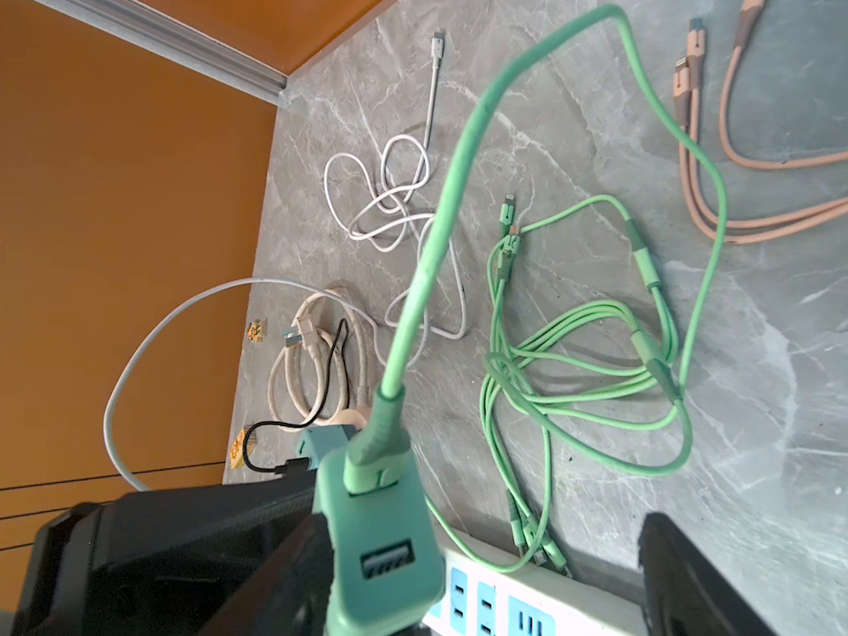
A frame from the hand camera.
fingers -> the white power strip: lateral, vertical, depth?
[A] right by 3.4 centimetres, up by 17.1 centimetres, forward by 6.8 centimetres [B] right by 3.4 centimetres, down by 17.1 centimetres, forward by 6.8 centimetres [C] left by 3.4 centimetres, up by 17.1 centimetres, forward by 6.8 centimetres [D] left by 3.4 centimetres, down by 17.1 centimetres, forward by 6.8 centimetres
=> [B]
